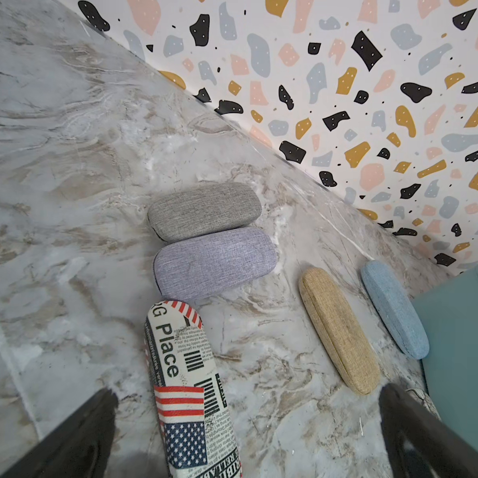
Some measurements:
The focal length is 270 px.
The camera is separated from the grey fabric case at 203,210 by 31.2 cm.
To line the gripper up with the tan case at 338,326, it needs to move 11.7 cm right.
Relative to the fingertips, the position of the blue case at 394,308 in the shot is higher.
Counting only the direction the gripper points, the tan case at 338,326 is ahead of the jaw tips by 20.0 cm.
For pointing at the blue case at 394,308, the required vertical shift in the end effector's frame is down.
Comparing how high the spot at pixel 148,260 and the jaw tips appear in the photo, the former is higher.
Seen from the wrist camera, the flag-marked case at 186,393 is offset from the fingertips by 4.8 cm left.
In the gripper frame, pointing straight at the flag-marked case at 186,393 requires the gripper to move down.
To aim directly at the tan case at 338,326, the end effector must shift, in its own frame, down.
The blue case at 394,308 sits 40.9 cm from the gripper's fingertips.
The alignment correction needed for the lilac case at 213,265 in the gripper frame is 3.5 cm left and 5.9 cm down.
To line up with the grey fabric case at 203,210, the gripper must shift left.
